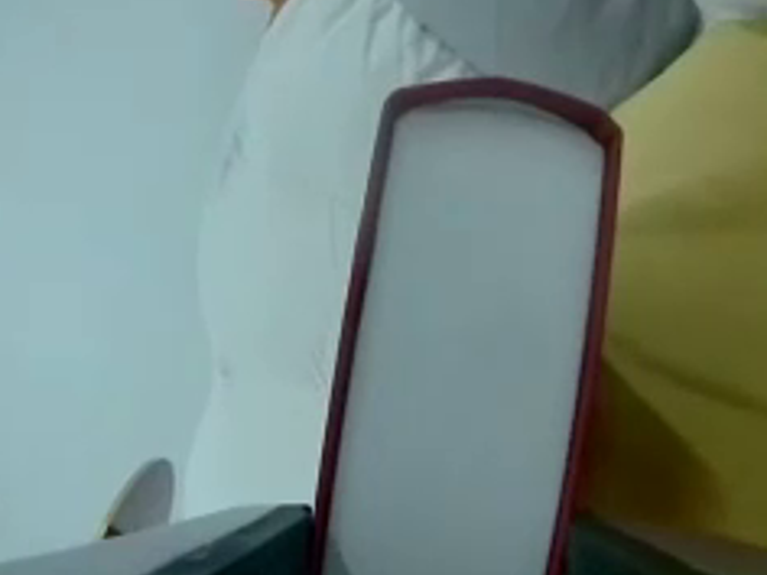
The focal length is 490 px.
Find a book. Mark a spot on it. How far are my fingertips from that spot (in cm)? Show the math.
Where the fingertips would meet: pixel (409, 495), depth ≈ 10.7 cm
Book: pixel (463, 391), depth ≈ 9.2 cm
Ahead = object depth − fingertip depth = 9.2 − 10.7 = -1.5 cm
Right of the fingertips ≈ 1.1 cm
Down from the fingertips ≈ -2.9 cm
Distance = √(ahead² + right² + down²) = √((-1.5)² + 1.1² + (-2.9)²) = 3.4 cm
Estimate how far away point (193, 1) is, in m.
1.230
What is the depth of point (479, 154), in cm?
9.8
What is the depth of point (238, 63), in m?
1.279
